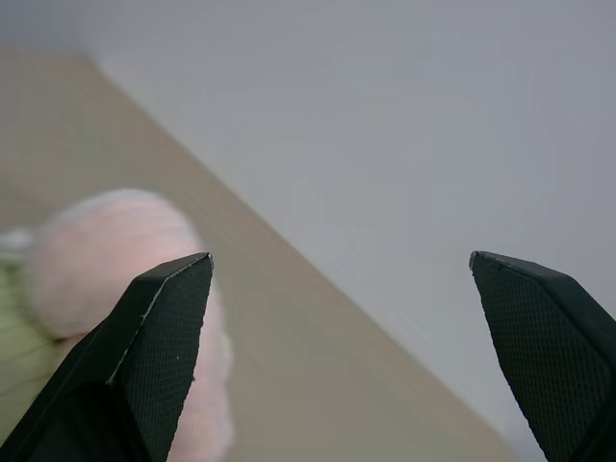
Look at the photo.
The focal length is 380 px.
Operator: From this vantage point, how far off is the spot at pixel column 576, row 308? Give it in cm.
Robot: about 6.8 centimetres
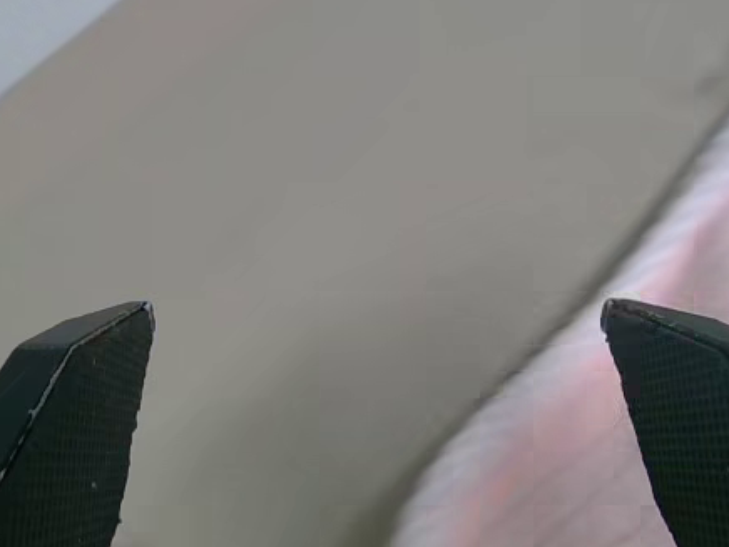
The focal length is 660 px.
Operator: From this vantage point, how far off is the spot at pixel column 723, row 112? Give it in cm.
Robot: about 22.7 centimetres
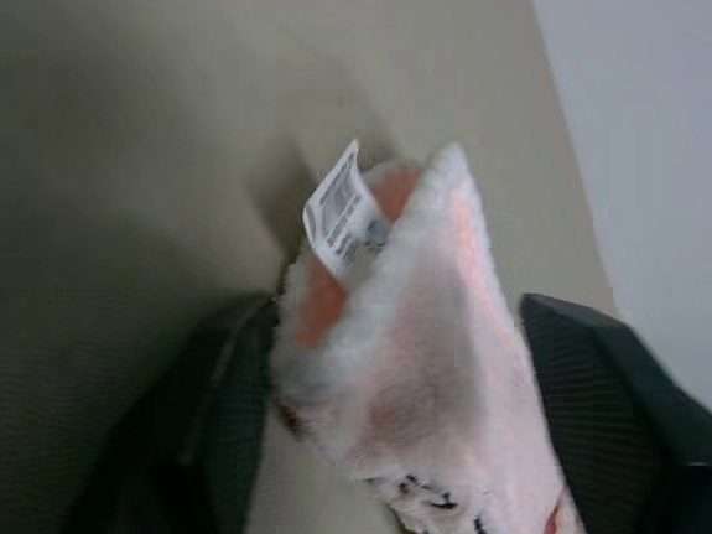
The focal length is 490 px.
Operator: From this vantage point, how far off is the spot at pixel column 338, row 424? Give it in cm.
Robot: about 8.7 centimetres
